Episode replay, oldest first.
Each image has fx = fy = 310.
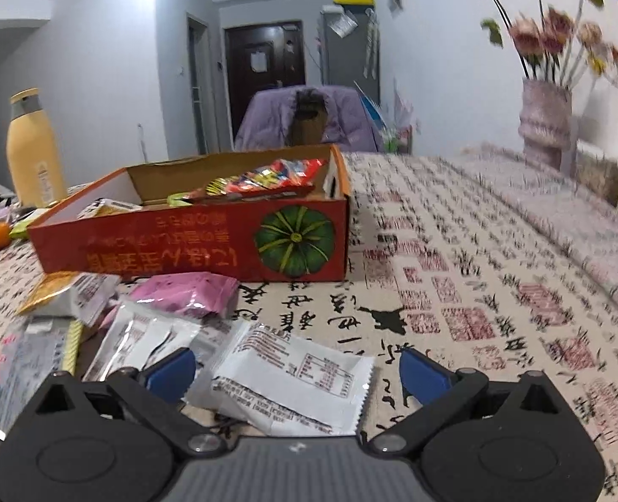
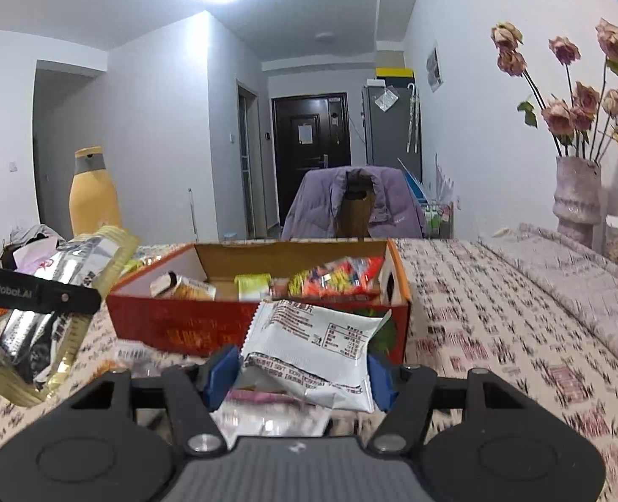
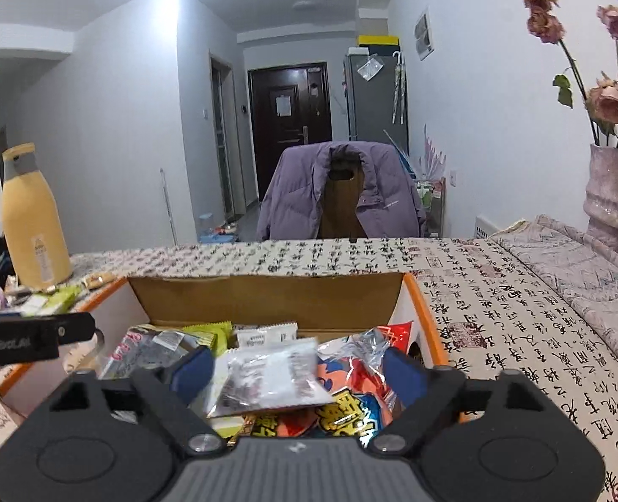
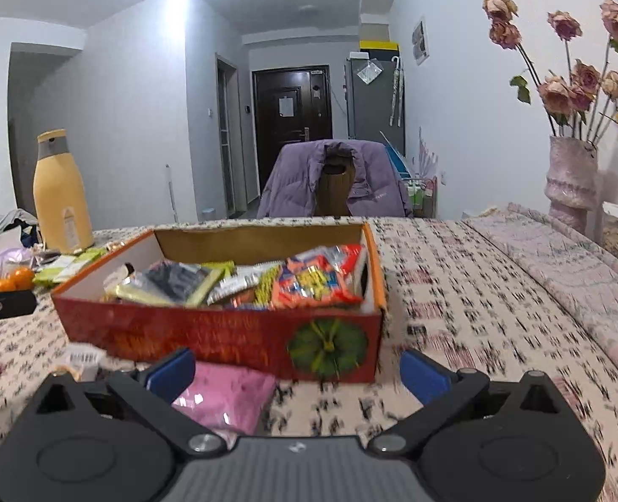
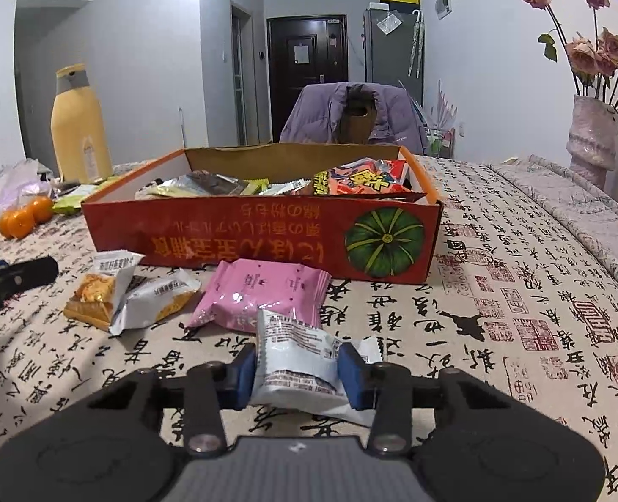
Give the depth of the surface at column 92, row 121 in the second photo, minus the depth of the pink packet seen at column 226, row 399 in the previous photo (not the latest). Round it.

9 feet.

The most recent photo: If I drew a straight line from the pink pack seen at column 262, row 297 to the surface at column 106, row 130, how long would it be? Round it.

~11 feet.

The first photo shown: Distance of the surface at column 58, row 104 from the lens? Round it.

~7 feet.

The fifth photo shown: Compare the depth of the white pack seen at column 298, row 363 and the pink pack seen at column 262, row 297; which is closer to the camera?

The white pack.

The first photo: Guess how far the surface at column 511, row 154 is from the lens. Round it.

~2 feet.

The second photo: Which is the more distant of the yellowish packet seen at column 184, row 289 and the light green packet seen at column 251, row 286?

The light green packet.

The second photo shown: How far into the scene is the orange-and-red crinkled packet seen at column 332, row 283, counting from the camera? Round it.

~1 foot.

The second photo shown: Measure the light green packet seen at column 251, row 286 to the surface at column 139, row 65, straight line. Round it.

~11 feet.

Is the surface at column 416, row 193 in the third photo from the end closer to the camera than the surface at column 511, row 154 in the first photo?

No.

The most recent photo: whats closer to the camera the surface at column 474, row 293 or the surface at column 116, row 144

The surface at column 474, row 293.

